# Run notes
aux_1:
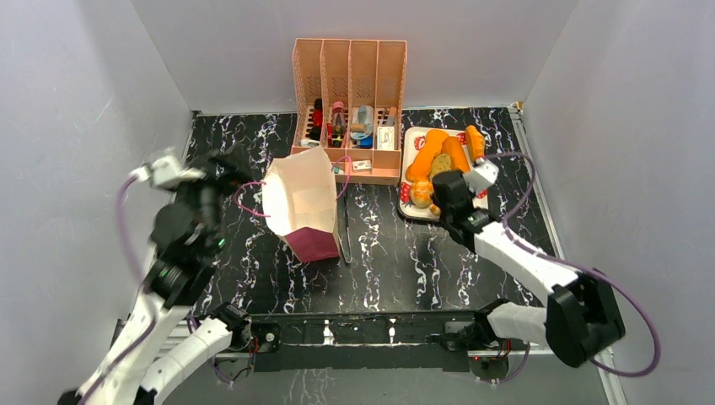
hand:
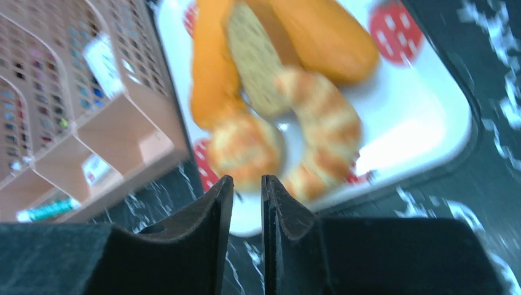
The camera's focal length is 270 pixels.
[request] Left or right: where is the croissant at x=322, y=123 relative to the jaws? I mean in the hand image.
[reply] Right!
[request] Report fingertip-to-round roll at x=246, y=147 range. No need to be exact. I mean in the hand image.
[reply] Close to 96 mm.
